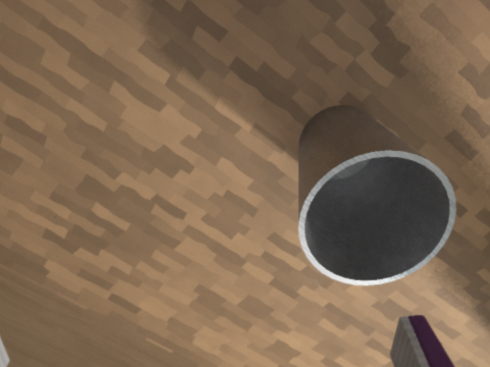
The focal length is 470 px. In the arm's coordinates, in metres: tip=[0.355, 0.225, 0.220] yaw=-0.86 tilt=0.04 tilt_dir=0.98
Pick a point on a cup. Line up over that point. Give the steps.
Cup: pixel (368, 200)
Going straight down, the gripper lands at: (221, 108)
Offset right in the picture ≈ 0.094 m
Offset up in the picture ≈ -0.048 m
Picture right, in the arm's axes = (cos(yaw), sin(yaw)) = (cos(-0.86), sin(-0.86)) = (0.652, -0.758)
Picture up, in the arm's axes = (-sin(yaw), cos(yaw)) = (0.758, 0.652)
Move = offset right × picture right + offset up × picture up = 0.094 × (0.652, -0.758) + (-0.048) × (0.758, 0.652) = (0.025, -0.103) m
New position = tip + move = (0.355, 0.225) + (0.025, -0.103) = (0.380, 0.122) m
Length of the move = √(0.025² + (-0.103)²) = 0.106 m
Lined up before moving (within 0.02 m)? 0.106 ≥ 0.02, so no
